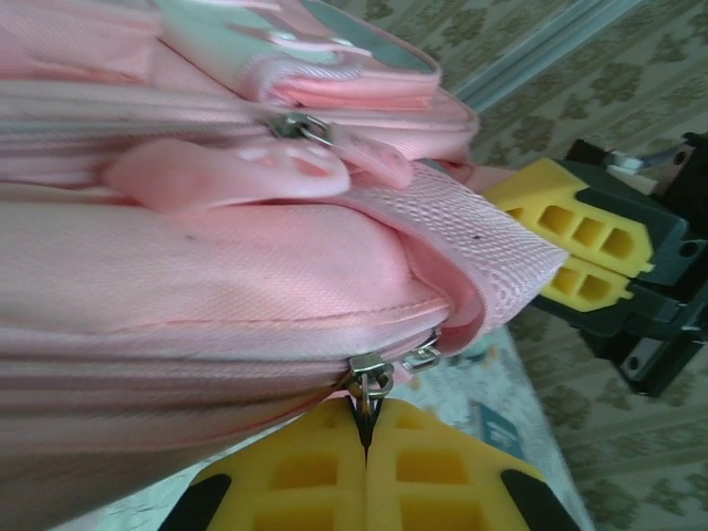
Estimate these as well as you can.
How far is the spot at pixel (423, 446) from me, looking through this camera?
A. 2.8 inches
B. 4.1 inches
A
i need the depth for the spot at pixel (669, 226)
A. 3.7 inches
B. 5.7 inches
B
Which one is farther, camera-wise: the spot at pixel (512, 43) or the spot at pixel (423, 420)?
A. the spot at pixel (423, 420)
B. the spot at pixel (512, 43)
B
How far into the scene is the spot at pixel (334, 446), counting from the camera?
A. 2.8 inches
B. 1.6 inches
A
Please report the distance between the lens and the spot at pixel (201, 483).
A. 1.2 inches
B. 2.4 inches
B
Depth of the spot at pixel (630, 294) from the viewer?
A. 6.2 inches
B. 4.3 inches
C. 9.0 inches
A
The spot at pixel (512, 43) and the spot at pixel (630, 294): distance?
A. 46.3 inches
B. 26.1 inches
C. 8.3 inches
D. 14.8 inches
B
